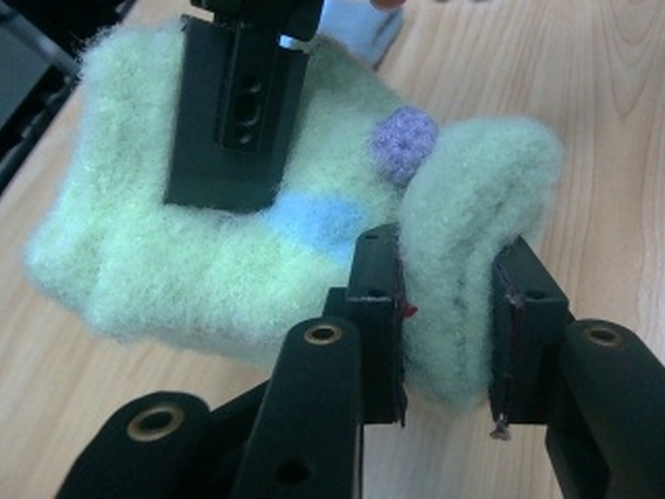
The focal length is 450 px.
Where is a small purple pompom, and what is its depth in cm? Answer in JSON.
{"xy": [404, 144], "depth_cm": 8.9}
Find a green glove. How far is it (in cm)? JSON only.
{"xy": [454, 281], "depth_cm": 8.5}
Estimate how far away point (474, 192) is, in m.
0.081
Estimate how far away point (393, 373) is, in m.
0.074
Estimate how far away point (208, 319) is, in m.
0.086
